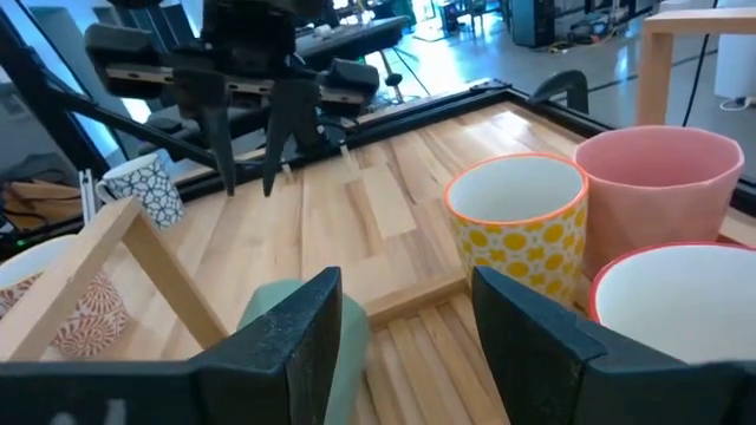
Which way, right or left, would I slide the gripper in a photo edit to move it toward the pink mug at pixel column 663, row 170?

Right

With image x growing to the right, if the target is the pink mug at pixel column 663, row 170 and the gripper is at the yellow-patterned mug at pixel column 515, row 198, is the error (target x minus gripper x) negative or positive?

Positive

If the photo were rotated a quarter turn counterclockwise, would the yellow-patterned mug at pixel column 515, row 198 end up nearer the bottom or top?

Top

